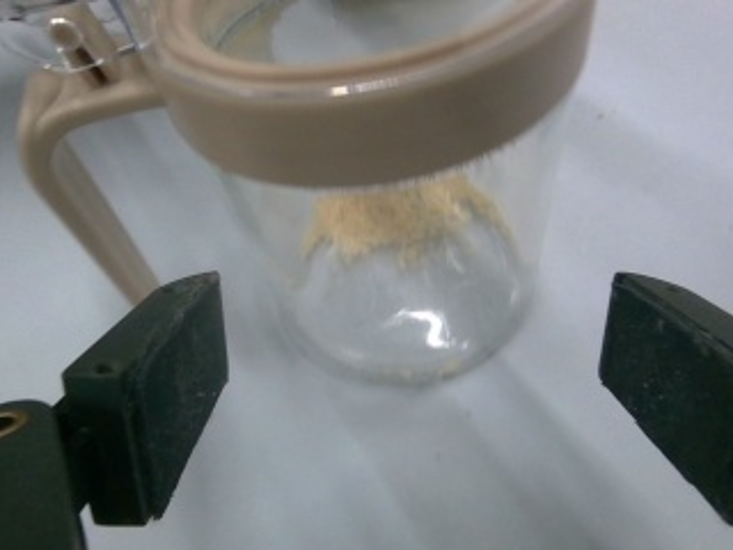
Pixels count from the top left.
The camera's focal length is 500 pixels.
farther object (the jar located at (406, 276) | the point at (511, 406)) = jar located at (406, 276)
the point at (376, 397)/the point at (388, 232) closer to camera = point at (376, 397)
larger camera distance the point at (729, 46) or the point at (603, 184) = point at (729, 46)
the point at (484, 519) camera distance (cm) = 11.4
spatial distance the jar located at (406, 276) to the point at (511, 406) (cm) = 5.2
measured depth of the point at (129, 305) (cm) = 17.0
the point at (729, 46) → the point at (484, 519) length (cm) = 21.2
